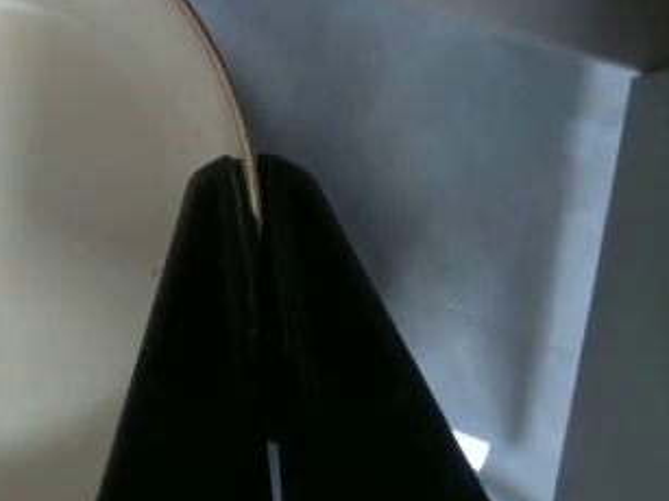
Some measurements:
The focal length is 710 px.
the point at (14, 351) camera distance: 158 millimeters.
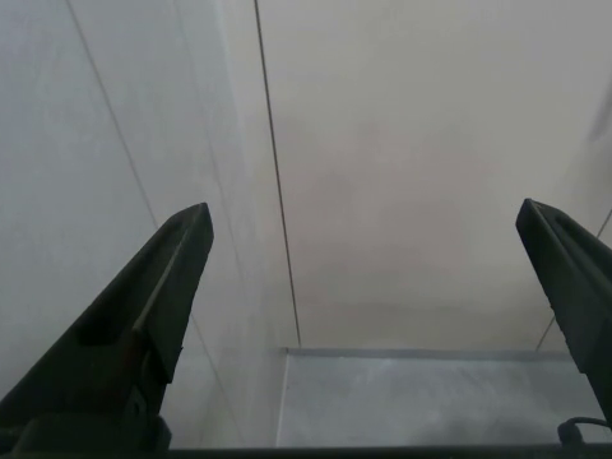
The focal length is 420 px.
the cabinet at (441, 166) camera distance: 449 millimeters.
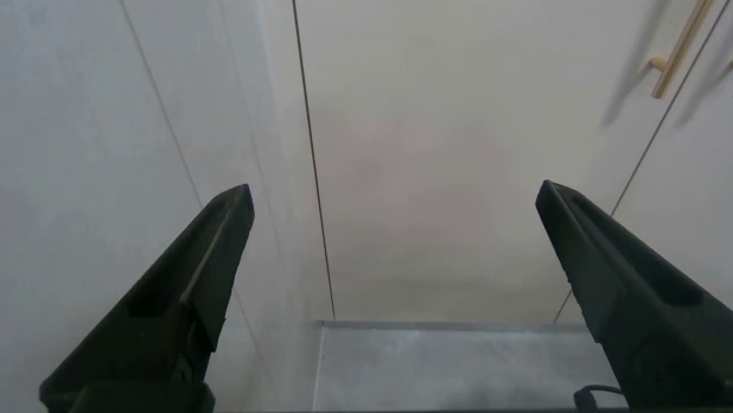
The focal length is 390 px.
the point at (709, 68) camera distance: 346 millimeters.
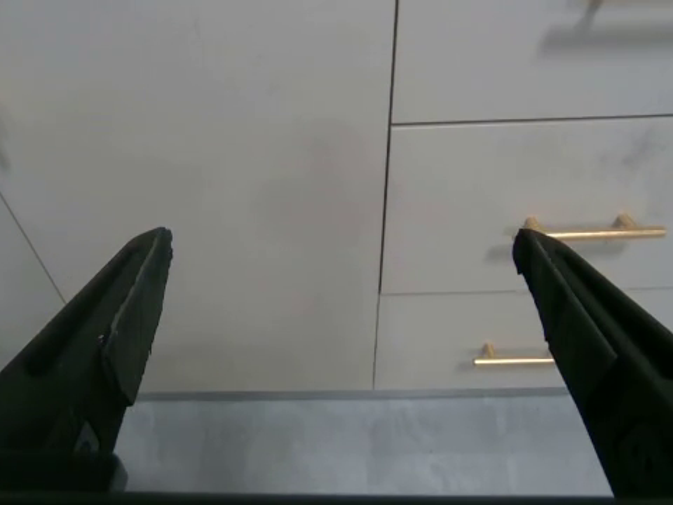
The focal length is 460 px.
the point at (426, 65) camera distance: 350 millimeters.
